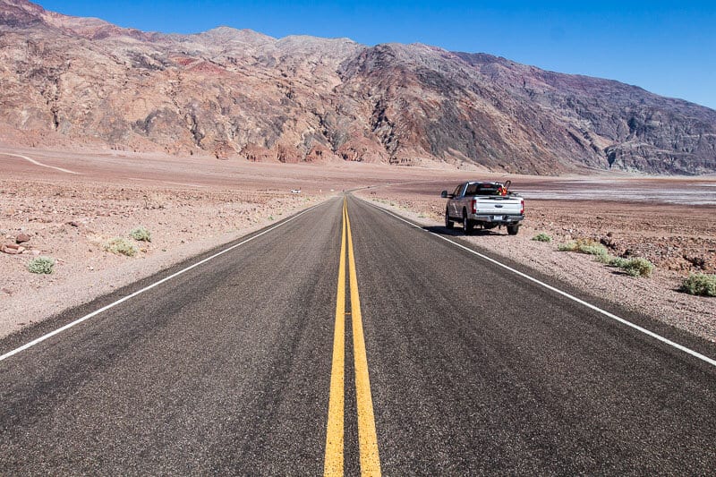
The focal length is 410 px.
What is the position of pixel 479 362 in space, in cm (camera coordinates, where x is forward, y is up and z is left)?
(465, -139, -136)

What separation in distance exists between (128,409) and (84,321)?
318 cm

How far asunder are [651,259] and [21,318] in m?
15.9

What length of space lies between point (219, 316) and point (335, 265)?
4.25 m

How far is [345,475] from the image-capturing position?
2797 millimetres

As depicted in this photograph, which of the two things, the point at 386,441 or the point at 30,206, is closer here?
the point at 386,441

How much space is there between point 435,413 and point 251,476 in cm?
158

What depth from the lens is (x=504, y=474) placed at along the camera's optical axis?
2869 mm

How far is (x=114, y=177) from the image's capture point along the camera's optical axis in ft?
222

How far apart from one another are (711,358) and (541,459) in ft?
11.3

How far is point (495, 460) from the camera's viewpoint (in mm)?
3002

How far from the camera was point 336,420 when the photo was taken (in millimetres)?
3434

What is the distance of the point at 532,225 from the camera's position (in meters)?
23.4

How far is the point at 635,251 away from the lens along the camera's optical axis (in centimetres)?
1411

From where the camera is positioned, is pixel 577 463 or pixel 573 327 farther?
pixel 573 327

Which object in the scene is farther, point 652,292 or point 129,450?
point 652,292

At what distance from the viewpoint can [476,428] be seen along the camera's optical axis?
3381mm

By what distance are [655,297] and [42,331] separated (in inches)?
410

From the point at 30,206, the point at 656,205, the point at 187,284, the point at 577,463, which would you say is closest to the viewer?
the point at 577,463

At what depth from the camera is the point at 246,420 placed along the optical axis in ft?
11.3

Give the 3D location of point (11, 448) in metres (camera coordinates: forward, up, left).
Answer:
(3.16, -1.61, 2.65)

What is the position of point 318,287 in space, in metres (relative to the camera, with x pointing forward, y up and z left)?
(7.98, -0.95, 0.77)

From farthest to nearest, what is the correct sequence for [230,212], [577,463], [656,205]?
[656,205] > [230,212] > [577,463]
